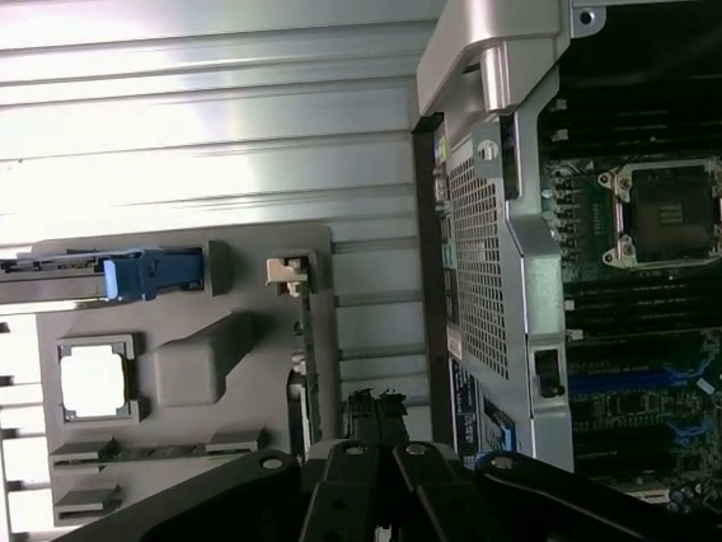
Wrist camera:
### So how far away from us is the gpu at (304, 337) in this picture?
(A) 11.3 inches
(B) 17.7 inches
(A)

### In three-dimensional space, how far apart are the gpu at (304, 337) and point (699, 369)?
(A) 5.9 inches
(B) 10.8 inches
(B)

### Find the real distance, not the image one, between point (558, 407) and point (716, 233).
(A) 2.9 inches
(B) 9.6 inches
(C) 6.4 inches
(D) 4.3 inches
(B)

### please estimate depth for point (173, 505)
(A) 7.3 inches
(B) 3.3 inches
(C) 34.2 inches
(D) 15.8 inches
(B)

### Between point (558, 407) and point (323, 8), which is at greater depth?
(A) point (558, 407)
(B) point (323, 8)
(B)

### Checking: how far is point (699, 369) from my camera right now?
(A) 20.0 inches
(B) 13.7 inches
(B)

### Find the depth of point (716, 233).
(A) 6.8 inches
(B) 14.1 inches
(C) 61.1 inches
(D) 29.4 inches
(B)

